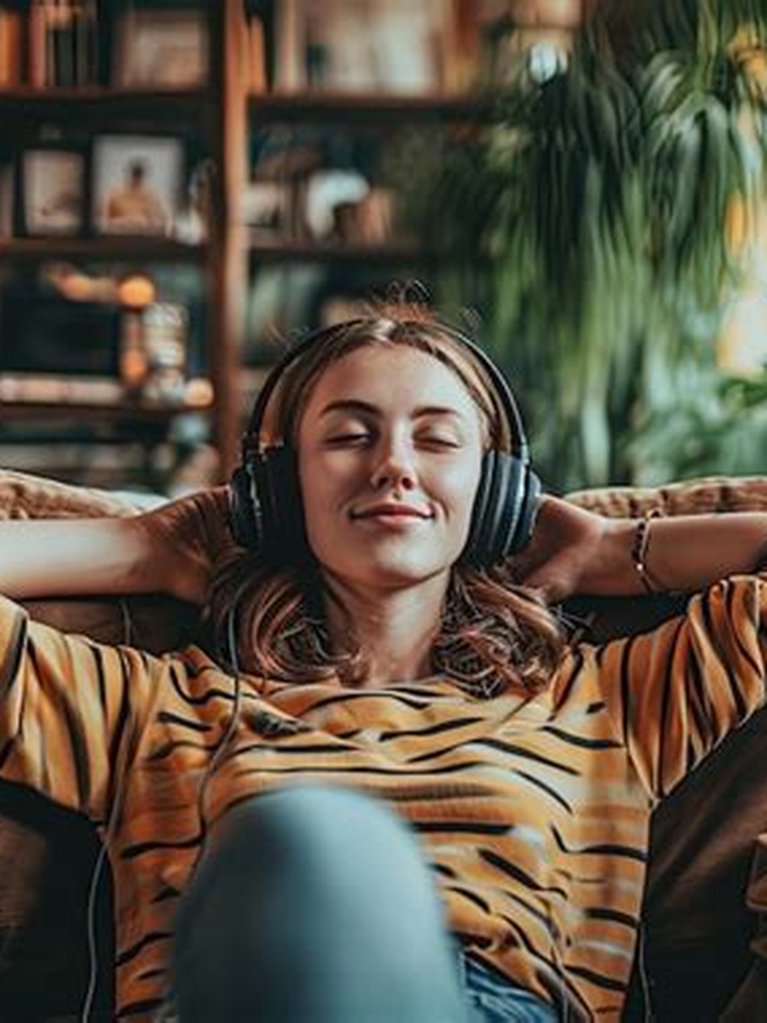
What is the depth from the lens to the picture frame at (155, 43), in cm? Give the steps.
Opposite edges: (116, 48), (208, 48)
Actual size across the line of sight ≈ 24.3 cm
Size in pixels = 208 − 116 = 92 px
Focal length ≈ 1840 px
Distance from the camera = focal length × actual size ÷ size in pixels = 1840 × 24.3 ÷ 92 = 486.0 cm
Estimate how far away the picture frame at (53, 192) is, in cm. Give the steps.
Opposite edges: (53, 149), (53, 235)
Actual size across the line of sight ≈ 22.8 cm
Size in pixels = 235 − 149 = 86 px
Distance from the camera = focal length × actual size ÷ size in pixels = 1840 × 22.8 ÷ 86 = 487.8 cm
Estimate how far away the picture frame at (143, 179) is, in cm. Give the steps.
Opposite edges: (138, 136), (138, 234)
Actual size across the line of sight ≈ 26.0 cm
Size in pixels = 234 − 136 = 98 px
Distance from the camera = focal length × actual size ÷ size in pixels = 1840 × 26.0 ÷ 98 = 488.2 cm
